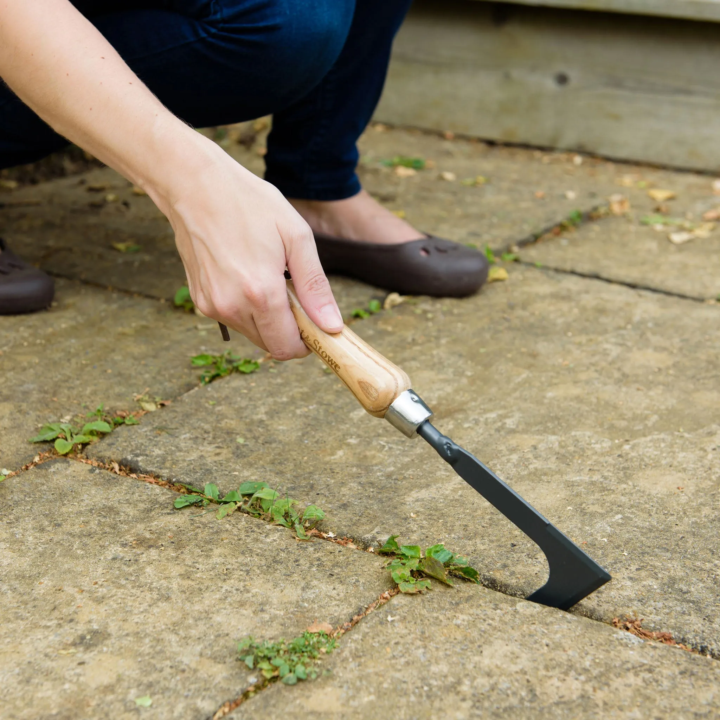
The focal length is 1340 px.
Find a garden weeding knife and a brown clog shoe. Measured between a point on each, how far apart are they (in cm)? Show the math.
Garden weeding knife: pixel (414, 423), depth ≈ 72.8 cm
Brown clog shoe: pixel (407, 264), depth ≈ 114.9 cm
Offset across the image ≈ 11.6 cm
Depth offset = 114.9 - 72.8 = 42.1 cm
Distance = √(offset across the image² + depth offset²) = √(11.6² + 42.1²) = 43.7 cm
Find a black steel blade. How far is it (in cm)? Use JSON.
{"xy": [531, 522], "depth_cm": 72.2}
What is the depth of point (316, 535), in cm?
79.0
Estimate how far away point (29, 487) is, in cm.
82.1
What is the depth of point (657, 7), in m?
1.556
